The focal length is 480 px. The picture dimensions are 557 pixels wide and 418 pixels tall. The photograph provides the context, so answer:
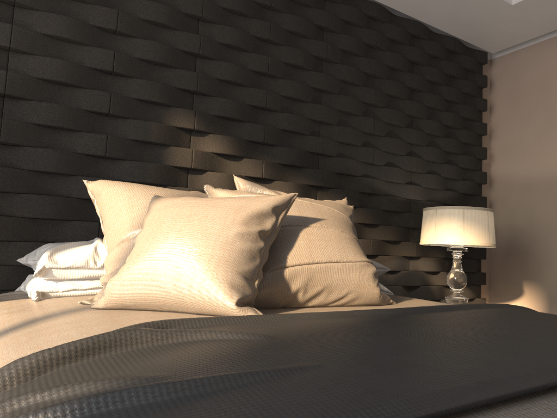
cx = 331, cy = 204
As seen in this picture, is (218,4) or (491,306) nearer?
(491,306)

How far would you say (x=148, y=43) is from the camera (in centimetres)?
232

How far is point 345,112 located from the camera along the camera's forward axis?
3.06 metres

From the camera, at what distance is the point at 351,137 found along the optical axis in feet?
9.92

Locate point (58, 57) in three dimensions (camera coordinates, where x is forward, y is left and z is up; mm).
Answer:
(2117, 1205, 649)

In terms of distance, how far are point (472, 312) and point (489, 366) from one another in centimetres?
68

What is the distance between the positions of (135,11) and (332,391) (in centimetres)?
226

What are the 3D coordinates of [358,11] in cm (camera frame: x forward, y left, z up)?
(312, -18, 126)

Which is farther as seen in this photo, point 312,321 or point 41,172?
point 41,172

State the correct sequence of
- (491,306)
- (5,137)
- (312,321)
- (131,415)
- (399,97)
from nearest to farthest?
1. (131,415)
2. (312,321)
3. (491,306)
4. (5,137)
5. (399,97)

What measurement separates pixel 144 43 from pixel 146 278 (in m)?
1.46

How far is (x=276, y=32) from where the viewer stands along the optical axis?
2.75 meters

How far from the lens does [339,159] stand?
297cm

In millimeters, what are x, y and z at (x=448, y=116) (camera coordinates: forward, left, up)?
(3607, -885, 663)

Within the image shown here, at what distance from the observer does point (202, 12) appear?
98.3 inches

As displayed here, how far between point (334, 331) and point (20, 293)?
149 centimetres

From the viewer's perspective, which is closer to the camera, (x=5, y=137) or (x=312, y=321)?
(x=312, y=321)

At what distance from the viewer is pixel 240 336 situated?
2.99ft

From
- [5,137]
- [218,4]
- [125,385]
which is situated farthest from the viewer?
[218,4]

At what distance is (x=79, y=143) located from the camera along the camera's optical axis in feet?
7.00

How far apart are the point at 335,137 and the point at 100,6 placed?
1.43m

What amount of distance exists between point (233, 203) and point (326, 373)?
0.83 m

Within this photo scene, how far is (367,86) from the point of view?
3.19 m
